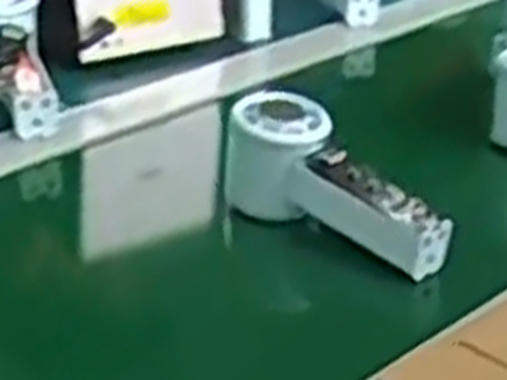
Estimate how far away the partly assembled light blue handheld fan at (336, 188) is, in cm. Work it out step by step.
Opposite edges: (226, 137), (453, 226)
True size ≈ 14.3 cm
Size in the image = sqrt((453 - 226)^2 + (226 - 137)^2) = 244 px
Focal length ≈ 1300 px
Depth = focal length * true size / size in the image = 1300 * 14.3 / 244 = 76.2 cm
